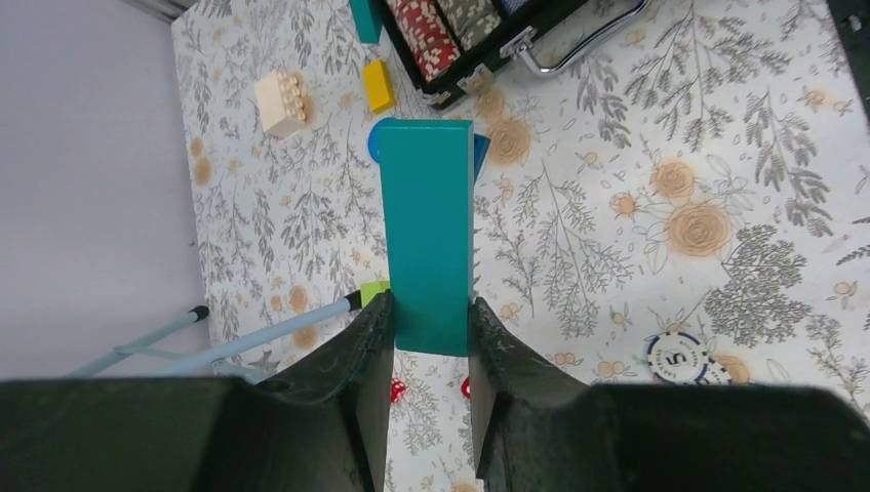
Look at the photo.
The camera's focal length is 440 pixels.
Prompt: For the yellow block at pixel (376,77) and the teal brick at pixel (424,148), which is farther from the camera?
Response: The yellow block.

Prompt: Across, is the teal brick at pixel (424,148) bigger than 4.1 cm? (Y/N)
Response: N.

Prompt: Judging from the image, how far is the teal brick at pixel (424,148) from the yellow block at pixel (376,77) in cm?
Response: 37.8 cm.

